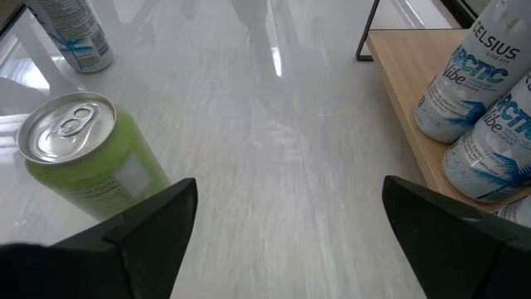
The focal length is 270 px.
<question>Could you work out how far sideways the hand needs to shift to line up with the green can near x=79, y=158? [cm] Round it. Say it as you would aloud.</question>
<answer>Left: twelve centimetres</answer>
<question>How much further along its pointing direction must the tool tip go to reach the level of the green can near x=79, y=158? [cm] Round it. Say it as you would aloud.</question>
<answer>Four centimetres</answer>
